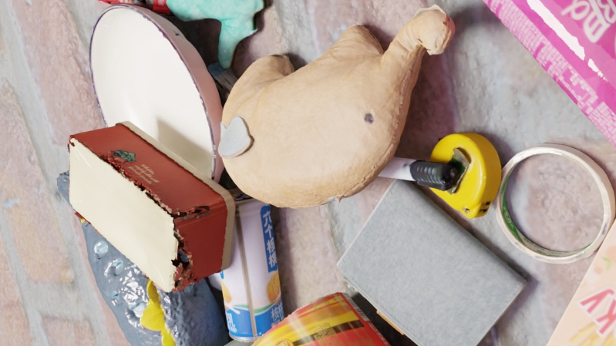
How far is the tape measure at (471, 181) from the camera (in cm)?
51.7
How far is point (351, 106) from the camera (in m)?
0.490
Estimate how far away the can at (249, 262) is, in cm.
65.5
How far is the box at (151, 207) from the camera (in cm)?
62.2
